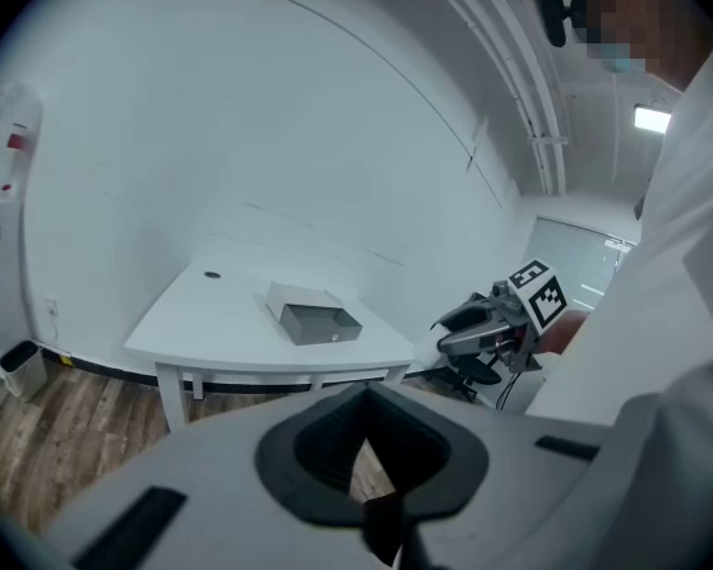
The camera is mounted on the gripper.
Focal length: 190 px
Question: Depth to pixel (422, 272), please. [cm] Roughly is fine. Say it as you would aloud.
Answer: one hundred forty-one centimetres

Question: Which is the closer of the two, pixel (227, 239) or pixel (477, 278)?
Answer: pixel (227, 239)

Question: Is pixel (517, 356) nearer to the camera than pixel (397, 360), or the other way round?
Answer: pixel (517, 356)

